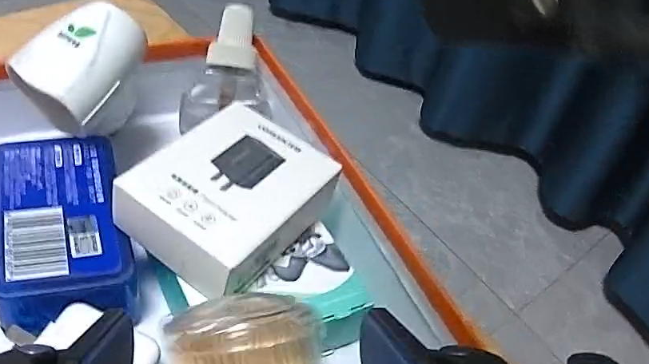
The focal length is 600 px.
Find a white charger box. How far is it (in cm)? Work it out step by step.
Pixel: (217, 203)
Edges: (177, 141), (281, 251)
Span in pixels = sqrt((281 - 177)^2 + (251 - 141)^2) = 151 px
Physical span ≈ 5.5 cm
Distance from the camera = focal length * physical span / span in pixels = 600 * 5.5 / 151 = 21.9 cm
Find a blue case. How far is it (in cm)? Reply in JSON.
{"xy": [57, 251], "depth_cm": 20.1}
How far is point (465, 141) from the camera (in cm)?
105.0
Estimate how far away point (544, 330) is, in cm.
76.7
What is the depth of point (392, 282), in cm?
21.7
